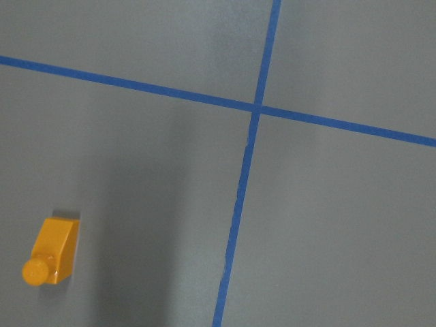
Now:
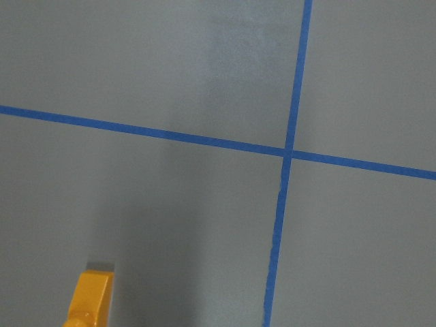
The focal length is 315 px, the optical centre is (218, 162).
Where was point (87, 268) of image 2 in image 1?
[53, 215]
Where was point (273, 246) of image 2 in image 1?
[237, 199]
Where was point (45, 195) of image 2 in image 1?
[11, 142]
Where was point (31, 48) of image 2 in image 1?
out of view
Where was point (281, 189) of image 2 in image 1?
[247, 144]
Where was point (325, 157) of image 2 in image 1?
[293, 113]
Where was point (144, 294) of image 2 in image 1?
[109, 242]
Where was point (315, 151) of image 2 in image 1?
[284, 107]
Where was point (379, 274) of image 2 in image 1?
[339, 230]
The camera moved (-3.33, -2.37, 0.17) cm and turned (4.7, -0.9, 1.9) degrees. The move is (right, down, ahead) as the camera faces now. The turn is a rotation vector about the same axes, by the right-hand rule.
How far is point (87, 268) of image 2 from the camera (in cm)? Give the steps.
Same point in image 1: (53, 215)
Lens distortion: small
Without the rotation = (53, 215) rotated by (-4.7, 0.9, -1.9) degrees = (59, 247)
Disparity in x = 59 − 87 = -28 px
Pixels from centre = 59 − 218 = -159 px
Depth = (focal length × move right − pixels from centre × move ahead) / disparity = (315 × (-3.33) − (-159) × 0.17) / (-28) = (-1048.95 − (-27.03)) / (-28) = -1021.92 / (-28) = 36.5 cm
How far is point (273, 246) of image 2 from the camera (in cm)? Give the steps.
Same point in image 1: (237, 199)
Lens distortion: small
Without the rotation = (237, 199) rotated by (-4.7, 0.9, -1.9) degrees = (244, 225)
Disparity in x = 244 − 273 = -29 px
Pixels from centre = 244 − 218 = 26 px
Depth = (focal length × move right − pixels from centre × move ahead) / disparity = (315 × (-3.33) − 26 × 0.17) / (-29) = (-1048.95 − 4.42) / (-29) = -1053.37 / (-29) = 36.3 cm
